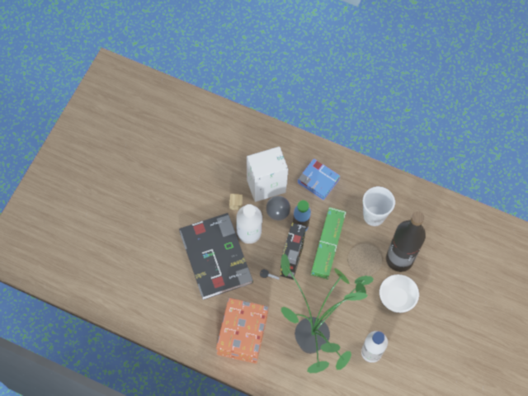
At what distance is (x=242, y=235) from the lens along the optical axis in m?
2.554

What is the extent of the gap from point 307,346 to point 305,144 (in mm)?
600

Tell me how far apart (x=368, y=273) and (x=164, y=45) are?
5.385ft

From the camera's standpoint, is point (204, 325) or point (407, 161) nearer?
point (204, 325)

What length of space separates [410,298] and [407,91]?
141.5cm

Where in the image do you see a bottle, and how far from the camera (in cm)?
(406,243), 238.9 cm

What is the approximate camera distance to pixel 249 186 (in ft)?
8.705

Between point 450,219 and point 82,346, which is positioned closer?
point 450,219

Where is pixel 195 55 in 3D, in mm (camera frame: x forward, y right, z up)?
(3811, -272, 561)

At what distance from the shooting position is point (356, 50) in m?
3.830

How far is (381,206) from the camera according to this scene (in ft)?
8.600

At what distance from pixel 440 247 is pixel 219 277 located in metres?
0.597

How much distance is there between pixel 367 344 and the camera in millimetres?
2381

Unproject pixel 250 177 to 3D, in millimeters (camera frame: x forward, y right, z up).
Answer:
(2580, -36, 54)

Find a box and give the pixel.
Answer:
(318, 179)

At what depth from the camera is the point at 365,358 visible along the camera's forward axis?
246.8cm

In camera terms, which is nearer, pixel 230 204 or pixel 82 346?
pixel 230 204

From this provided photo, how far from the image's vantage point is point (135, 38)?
383.8 centimetres

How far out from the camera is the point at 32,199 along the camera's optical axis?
2.634 metres
